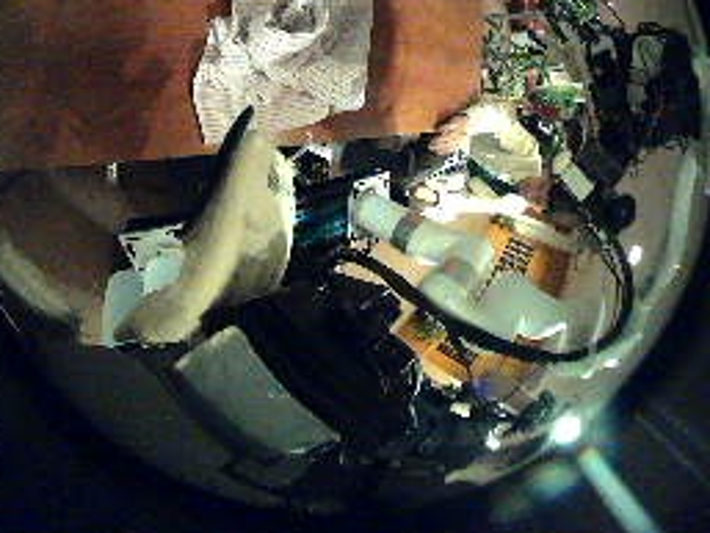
**Question:** Give me the direct distance from the surface at (x=396, y=169) to the surface at (x=404, y=48). (Unit: centimeters) Format: JSON
**Answer:** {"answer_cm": 59.8}

**Question:** Depth reading at the surface at (x=407, y=269) in centimeters? Format: JSON
**Answer:** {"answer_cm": 305.4}

**Question:** How far is the surface at (x=404, y=48) from where the picture was taken in centimeters? Format: JSON
**Answer:** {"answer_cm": 24.7}

**Question:** camera to the surface at (x=426, y=78) distance pls
(Unit: centimeters) Format: JSON
**Answer:** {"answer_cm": 33.5}

